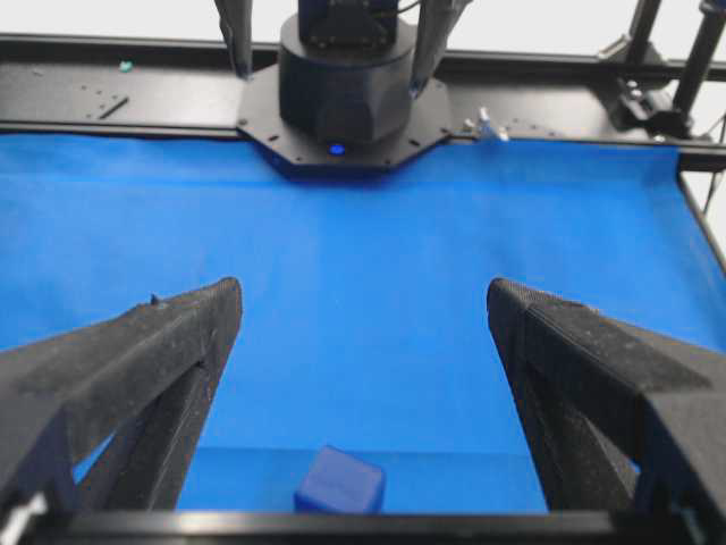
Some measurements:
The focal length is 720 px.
Input: What's the distance from my viewpoint to the blue block located at (339,481) (centimetres)?
Output: Approximately 37.8 cm.
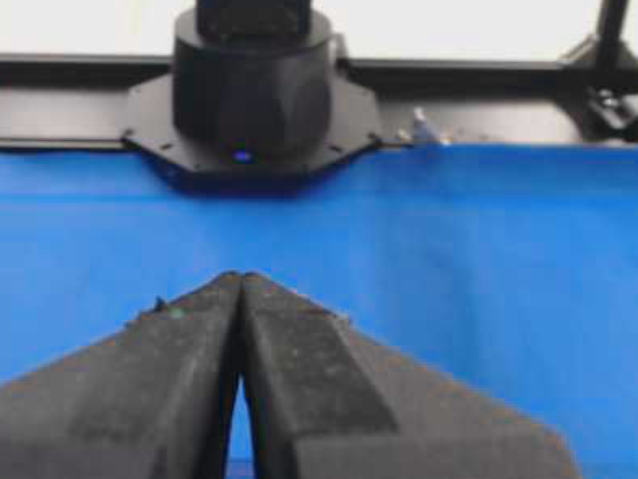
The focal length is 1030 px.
Input: What's the distance from my viewpoint to the spot at pixel (198,330) (centimetres)?
Output: Approximately 12.9 cm.
